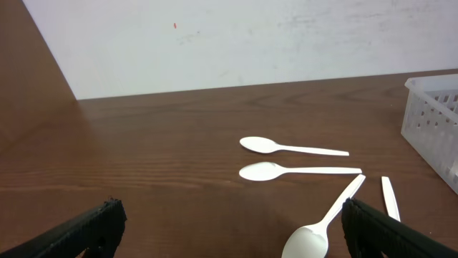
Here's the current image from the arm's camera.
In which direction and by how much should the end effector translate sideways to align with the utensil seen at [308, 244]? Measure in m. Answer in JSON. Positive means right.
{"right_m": 0.081}

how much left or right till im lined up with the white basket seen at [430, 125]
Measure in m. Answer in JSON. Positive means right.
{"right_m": 0.258}

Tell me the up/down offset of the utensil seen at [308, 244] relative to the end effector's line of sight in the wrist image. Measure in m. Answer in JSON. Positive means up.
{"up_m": -0.141}

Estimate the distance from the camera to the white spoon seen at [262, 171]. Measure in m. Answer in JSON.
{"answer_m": 0.342}

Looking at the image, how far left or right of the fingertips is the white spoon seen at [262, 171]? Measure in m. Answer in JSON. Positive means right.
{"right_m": 0.048}

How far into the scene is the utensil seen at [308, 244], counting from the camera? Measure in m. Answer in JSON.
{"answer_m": 0.241}

